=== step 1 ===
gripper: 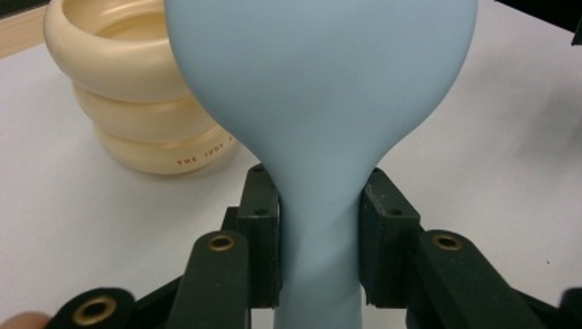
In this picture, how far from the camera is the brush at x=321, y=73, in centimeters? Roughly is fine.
7 cm.

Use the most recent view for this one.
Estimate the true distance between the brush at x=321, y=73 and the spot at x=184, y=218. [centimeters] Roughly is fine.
17 cm.

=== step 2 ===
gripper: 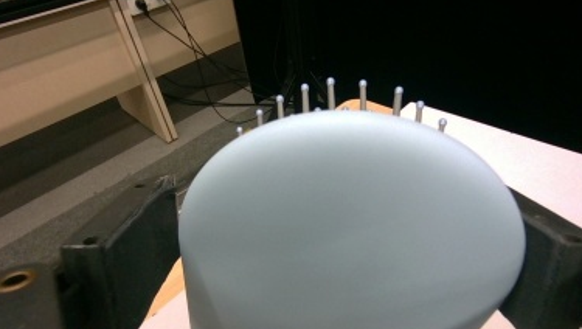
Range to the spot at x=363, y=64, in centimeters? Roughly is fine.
119 cm.

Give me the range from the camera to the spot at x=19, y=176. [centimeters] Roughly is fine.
158 cm.

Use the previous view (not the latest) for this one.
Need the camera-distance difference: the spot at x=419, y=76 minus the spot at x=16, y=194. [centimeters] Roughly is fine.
-13 cm.

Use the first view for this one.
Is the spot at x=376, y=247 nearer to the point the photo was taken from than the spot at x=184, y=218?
Yes.

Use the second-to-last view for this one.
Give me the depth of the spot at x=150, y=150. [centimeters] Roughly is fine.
20 cm.

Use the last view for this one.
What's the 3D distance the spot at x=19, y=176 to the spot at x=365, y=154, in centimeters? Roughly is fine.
201 cm.

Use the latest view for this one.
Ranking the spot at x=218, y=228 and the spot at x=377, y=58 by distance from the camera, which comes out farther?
The spot at x=377, y=58.

